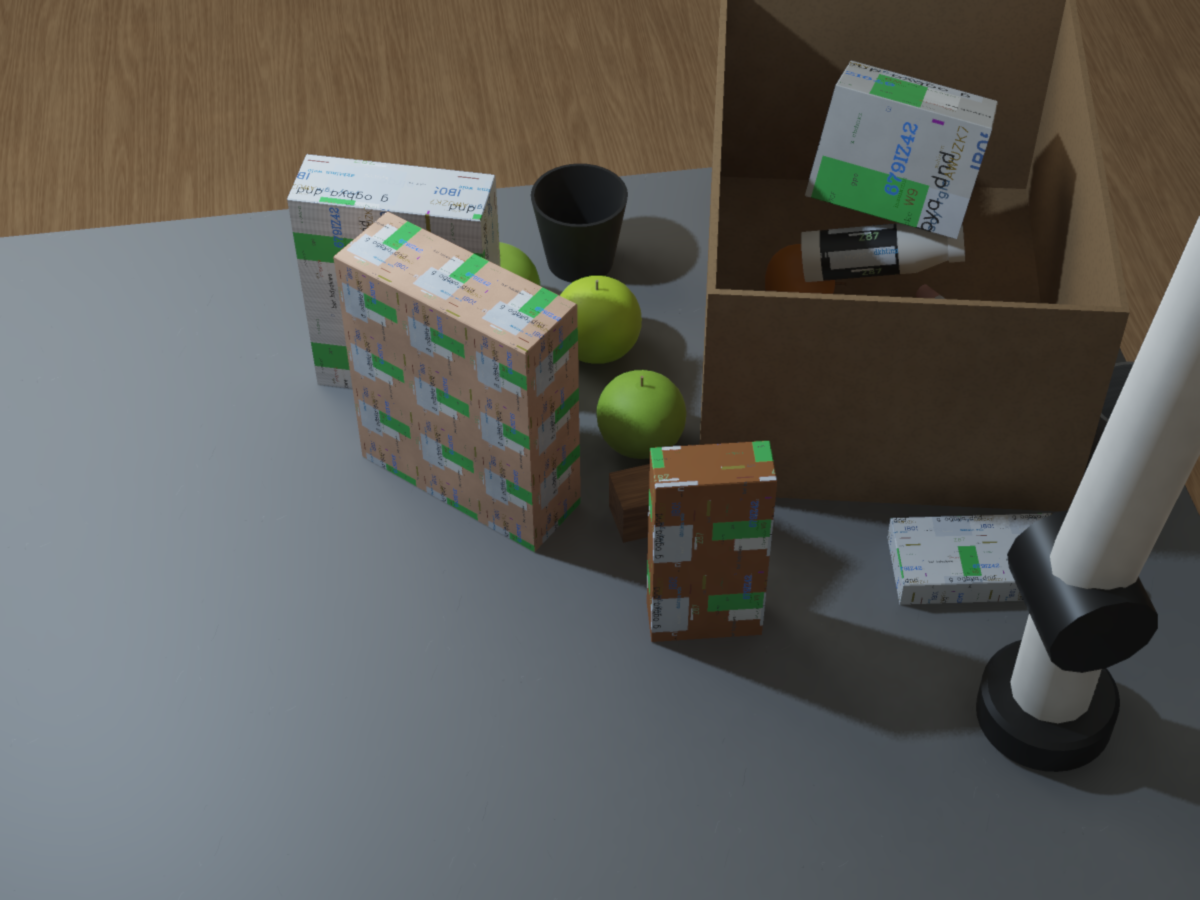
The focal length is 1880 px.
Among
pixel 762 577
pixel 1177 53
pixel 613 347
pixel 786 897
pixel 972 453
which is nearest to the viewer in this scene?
pixel 786 897

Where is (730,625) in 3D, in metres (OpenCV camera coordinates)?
(0.098, 0.131, 1.411)

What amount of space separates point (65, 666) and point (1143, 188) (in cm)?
188.6

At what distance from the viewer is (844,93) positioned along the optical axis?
150.7 cm

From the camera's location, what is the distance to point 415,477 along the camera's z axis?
151.6 cm

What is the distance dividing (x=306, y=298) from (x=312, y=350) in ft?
0.20

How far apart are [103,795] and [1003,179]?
0.98 meters

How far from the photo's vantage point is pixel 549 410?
1388 mm

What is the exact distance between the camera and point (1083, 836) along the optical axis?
1307mm

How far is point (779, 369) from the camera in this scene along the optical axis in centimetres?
140.8

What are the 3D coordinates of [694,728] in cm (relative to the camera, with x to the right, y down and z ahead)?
(6.9, 20.2, 136.8)

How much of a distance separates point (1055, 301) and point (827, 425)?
277 millimetres

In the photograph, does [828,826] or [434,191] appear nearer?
[828,826]

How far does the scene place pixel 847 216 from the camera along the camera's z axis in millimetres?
1742

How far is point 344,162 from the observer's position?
1479mm

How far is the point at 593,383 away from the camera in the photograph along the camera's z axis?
1.60 meters

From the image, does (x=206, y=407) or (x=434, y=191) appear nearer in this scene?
(x=434, y=191)

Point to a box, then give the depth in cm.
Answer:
(463, 378), 138.2 cm
